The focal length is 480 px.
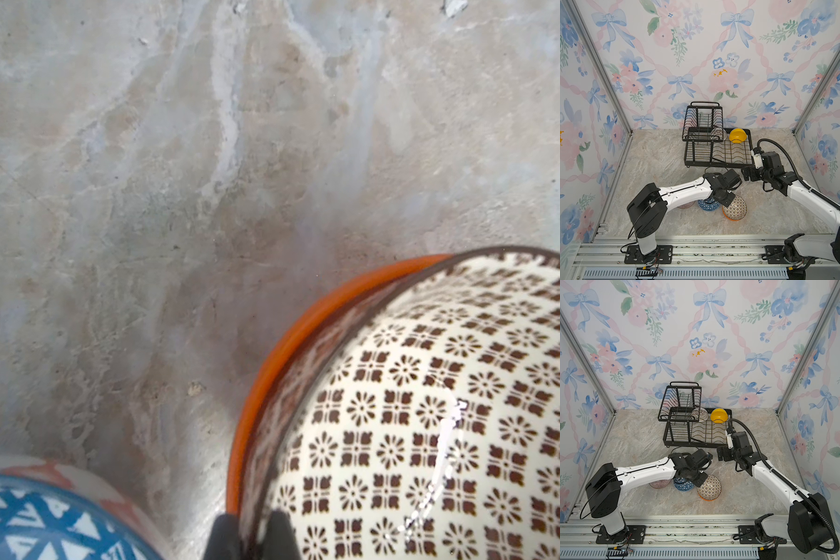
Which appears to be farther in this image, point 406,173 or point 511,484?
point 406,173

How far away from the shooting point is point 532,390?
14.1 centimetres

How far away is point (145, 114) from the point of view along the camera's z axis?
0.155 m

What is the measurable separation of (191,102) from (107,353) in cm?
8.5

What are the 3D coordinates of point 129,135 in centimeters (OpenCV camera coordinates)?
(-5.1, -4.5, 15.5)

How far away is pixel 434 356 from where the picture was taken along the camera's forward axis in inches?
5.72

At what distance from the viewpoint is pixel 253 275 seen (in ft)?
0.550

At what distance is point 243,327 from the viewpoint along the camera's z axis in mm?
169

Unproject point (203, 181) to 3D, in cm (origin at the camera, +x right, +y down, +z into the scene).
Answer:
(-2.7, -3.1, 16.1)

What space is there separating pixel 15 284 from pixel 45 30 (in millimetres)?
78

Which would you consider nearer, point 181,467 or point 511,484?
point 511,484

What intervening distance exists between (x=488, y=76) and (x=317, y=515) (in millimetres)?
150

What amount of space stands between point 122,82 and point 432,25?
0.356 feet

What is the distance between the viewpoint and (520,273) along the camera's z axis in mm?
116

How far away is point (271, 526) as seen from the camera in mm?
89

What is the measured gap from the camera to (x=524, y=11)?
17.4 centimetres

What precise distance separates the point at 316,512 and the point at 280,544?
0.059 meters

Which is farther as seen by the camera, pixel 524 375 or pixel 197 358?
pixel 197 358

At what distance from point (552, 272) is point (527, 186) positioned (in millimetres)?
81

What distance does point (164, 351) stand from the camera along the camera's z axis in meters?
0.165

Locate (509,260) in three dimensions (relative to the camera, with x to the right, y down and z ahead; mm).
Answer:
(51, -4, 111)
